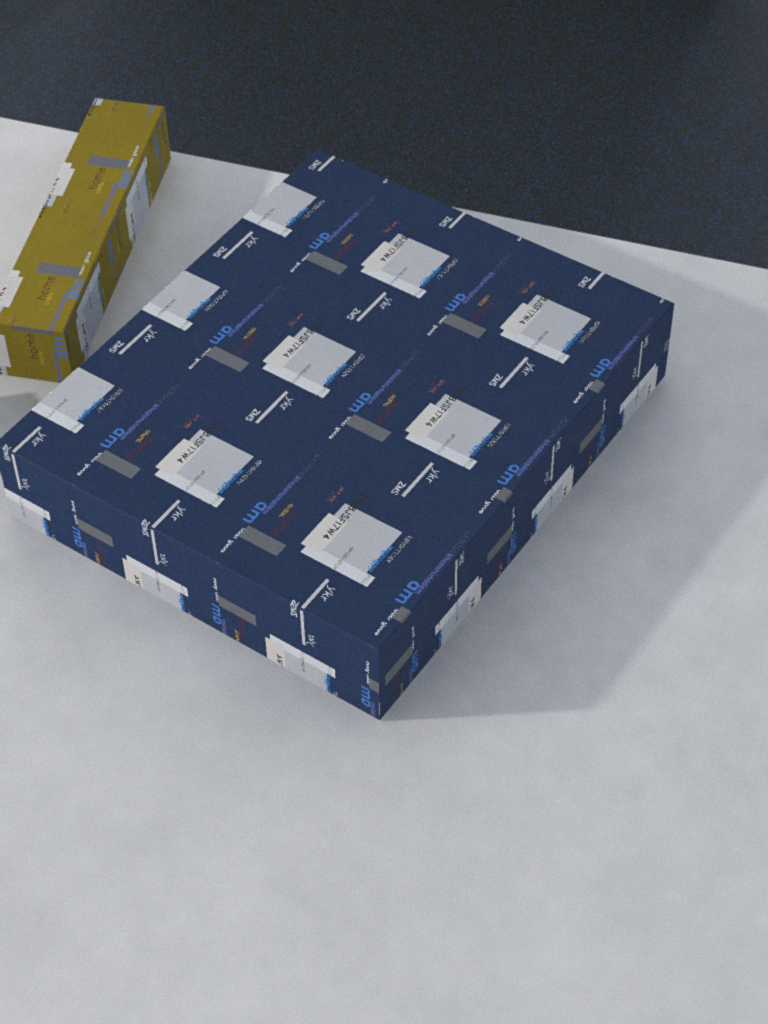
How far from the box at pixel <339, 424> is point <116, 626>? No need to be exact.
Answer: 14 cm
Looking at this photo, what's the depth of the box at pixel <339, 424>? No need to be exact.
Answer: 97 cm
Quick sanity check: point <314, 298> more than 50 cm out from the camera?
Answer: yes
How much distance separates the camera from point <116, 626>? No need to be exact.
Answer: 95 cm
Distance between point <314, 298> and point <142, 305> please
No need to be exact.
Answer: 12 cm
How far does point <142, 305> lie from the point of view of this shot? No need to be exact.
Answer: 110 cm
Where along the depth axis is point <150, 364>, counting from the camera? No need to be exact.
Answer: 99 cm
